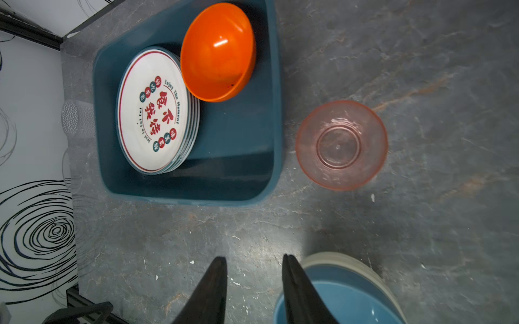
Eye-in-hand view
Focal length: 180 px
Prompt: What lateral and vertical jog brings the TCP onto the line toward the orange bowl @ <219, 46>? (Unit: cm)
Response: 4.5 to the left / 10.8 up

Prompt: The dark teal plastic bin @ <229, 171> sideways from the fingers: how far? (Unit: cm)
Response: 3.6 to the left

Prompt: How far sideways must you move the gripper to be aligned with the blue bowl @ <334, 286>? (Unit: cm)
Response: 7.0 to the right

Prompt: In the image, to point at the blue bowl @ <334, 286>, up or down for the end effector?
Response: down

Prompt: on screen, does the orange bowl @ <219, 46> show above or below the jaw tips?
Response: above

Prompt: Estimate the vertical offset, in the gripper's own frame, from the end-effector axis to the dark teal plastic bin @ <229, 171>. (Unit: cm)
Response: 6.0 down

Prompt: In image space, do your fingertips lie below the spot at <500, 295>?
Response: no

